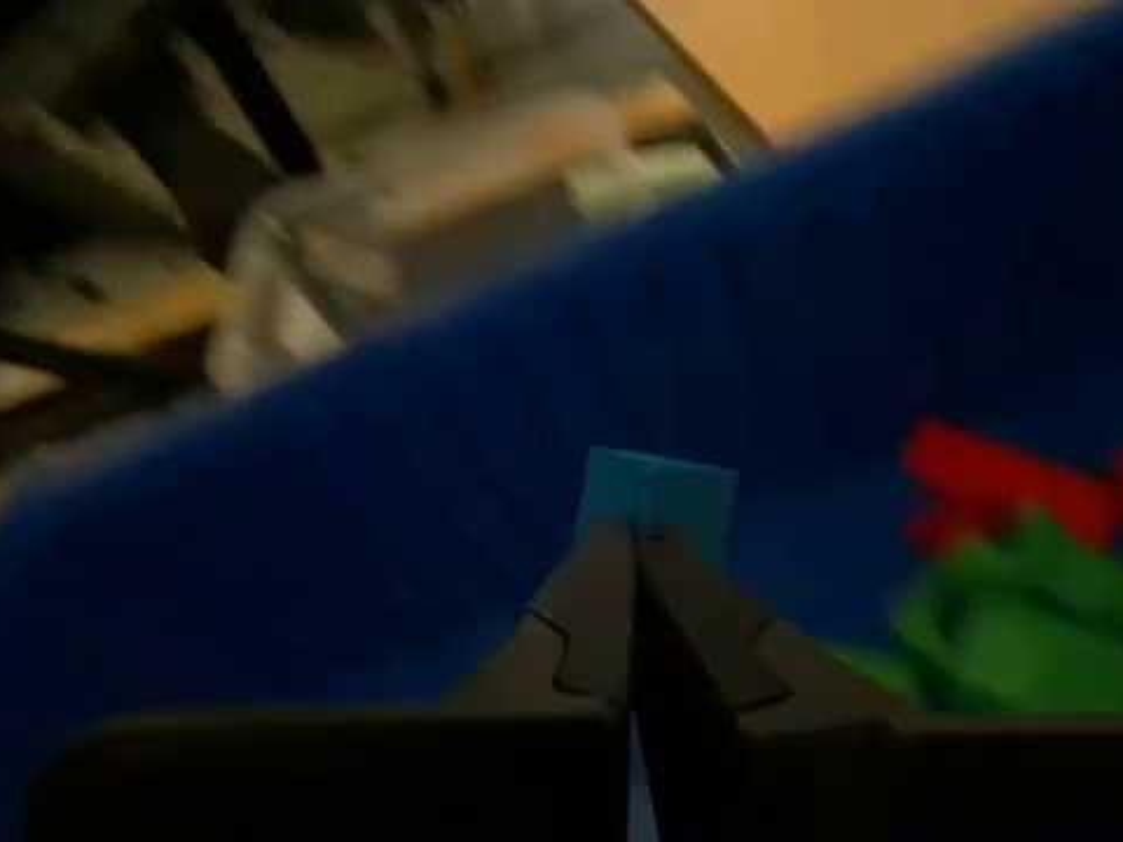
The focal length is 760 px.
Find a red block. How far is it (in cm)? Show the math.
Position in the image: (976, 471)
Endpoints: (1000, 517), (1021, 455)
Size in pixels = sqrt((1021 - 1000)**2 + (517 - 455)**2) = 65 px
Real size ~ 3.3 cm
Distance = focal length * real size / size in pixels = 760 * 3.3 / 65 = 38.6 cm
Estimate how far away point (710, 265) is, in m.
0.30
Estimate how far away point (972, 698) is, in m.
0.30
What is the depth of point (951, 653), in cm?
31.7
